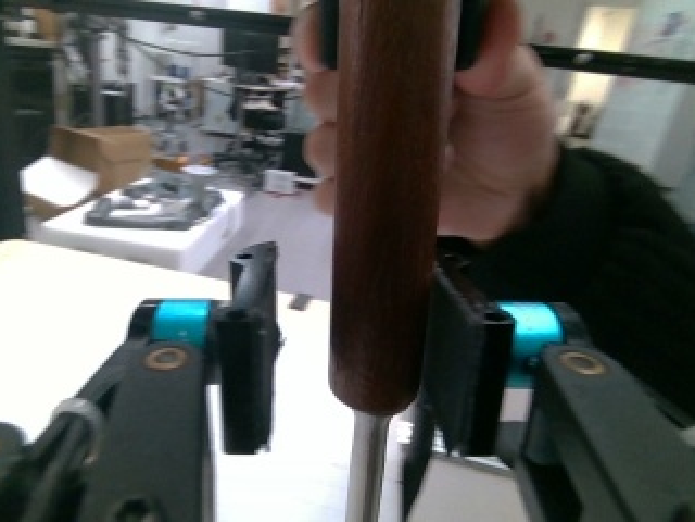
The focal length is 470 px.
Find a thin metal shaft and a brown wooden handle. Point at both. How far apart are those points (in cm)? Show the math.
Thin metal shaft: at (370, 440), depth ≈ 10.4 cm
Brown wooden handle: at (398, 33), depth ≈ 7.5 cm
Offset in the image plane ≈ 7.6 cm
Depth offset = 10.4 - 7.5 = 2.9 cm
Total distance = sqrt(offset in the image plane^2 + depth offset^2) = sqrt(7.6^2 + 2.9^2) = 8.1 cm
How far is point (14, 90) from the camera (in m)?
1.26
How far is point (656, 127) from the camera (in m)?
3.28
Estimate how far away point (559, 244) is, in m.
0.22
